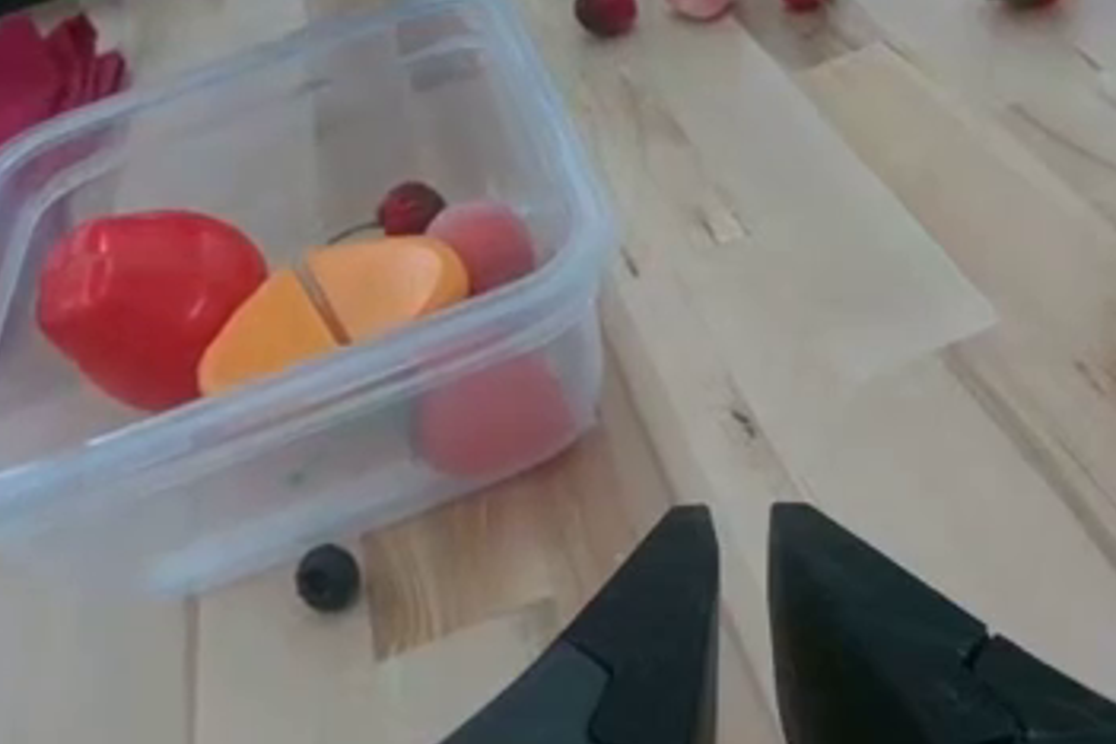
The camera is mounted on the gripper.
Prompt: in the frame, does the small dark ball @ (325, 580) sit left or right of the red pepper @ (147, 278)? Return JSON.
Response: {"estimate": "right"}

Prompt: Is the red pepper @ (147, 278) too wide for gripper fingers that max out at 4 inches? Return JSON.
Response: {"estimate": false}

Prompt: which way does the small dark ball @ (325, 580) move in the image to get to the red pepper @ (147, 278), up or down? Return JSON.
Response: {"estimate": "up"}

